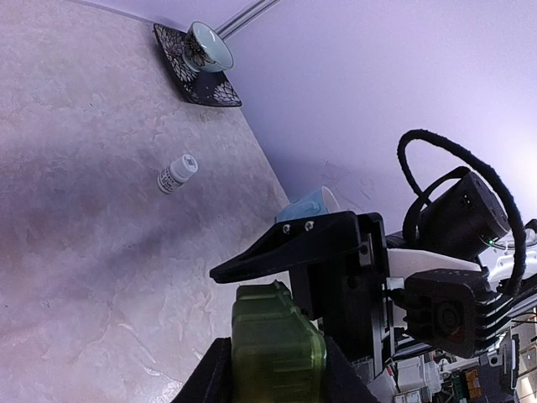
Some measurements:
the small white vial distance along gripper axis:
10 in
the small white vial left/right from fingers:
Left 4 in
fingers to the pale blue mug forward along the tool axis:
15 in
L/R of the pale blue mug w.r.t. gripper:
Right
